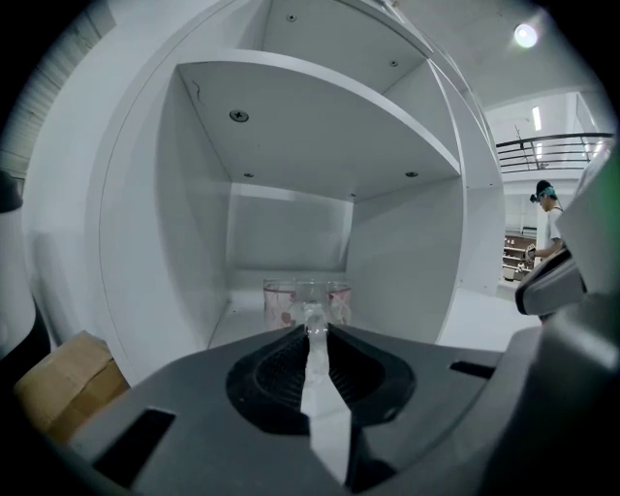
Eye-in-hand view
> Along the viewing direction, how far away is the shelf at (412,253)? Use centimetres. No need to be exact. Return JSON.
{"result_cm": 18}
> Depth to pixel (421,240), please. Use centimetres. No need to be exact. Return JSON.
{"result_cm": 16}
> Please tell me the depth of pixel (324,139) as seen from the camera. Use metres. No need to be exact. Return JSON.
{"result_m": 0.11}
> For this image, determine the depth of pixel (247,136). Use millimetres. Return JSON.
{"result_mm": 109}
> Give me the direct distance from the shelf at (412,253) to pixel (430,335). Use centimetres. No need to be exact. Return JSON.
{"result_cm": 11}
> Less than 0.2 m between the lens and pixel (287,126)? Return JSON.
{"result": true}
